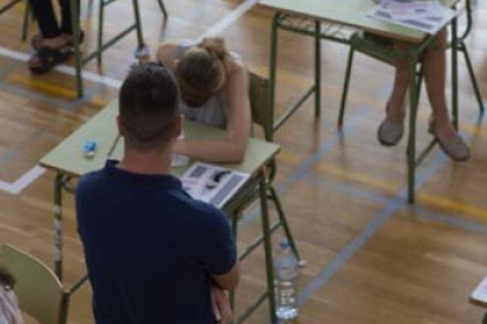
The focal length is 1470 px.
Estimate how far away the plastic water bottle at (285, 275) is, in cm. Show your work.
Opposite edges: (285, 237), (285, 321)
Actual size ~ 35.5 cm
Apparent size = 321 - 237 = 84 px
Depth = focal length * actual size / apparent size = 1470 * 35.5 / 84 = 621.2 cm
